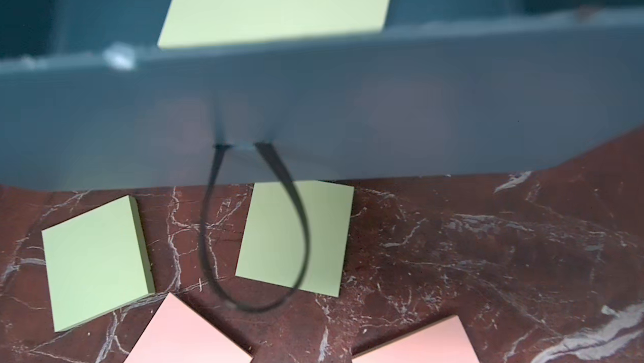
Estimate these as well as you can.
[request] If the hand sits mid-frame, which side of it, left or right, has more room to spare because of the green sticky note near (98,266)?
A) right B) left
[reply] A
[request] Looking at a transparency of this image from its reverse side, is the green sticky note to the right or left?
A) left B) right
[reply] B
